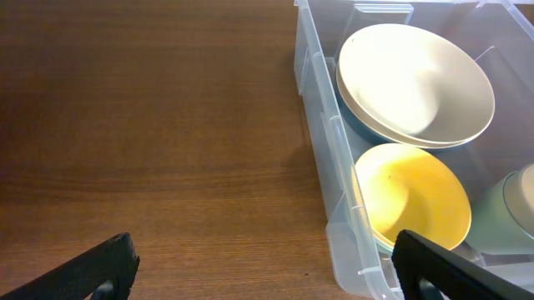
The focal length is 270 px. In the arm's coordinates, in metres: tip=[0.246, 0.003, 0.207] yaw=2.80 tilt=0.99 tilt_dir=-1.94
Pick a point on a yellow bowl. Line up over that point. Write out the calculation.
Yellow bowl: pixel (415, 200)
Spot straight below the gripper: (254, 289)
Error right in the picture ≈ 0.189 m
Error up in the picture ≈ 0.097 m
Picture right, in the arm's axes = (cos(yaw), sin(yaw)) = (cos(2.80), sin(2.80)) = (-0.942, 0.335)
Picture up, in the arm's axes = (-sin(yaw), cos(yaw)) = (-0.335, -0.942)
Move = error right · picture right + error up · picture up = 0.189 · (-0.942, 0.335) + 0.097 · (-0.335, -0.942) = (-0.211, -0.028) m
Goal = tip + move = (0.246, 0.003) + (-0.211, -0.028) = (0.035, -0.025) m
Length of the move = √((-0.211)² + (-0.028)²) = 0.213 m
Lined up to begin with (within 0.02 m)? 0.213 ≥ 0.02, so no
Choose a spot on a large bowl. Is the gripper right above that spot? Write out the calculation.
Large bowl: pixel (418, 86)
Spot straight below the gripper: (254, 289)
Error right in the picture ≈ 0.237 m
Error up in the picture ≈ 0.276 m
Picture right, in the arm's axes = (cos(yaw), sin(yaw)) = (cos(2.80), sin(2.80)) = (-0.942, 0.335)
Picture up, in the arm's axes = (-sin(yaw), cos(yaw)) = (-0.335, -0.942)
Move = error right · picture right + error up · picture up = 0.237 · (-0.942, 0.335) + 0.276 · (-0.335, -0.942) = (-0.316, -0.181) m
Goal = tip + move = (0.246, 0.003) + (-0.316, -0.181) = (-0.070, -0.178) m
Length of the move = √((-0.316)² + (-0.181)²) = 0.364 m
Lined up (within 0.02 m)? 0.364 ≥ 0.02, so no
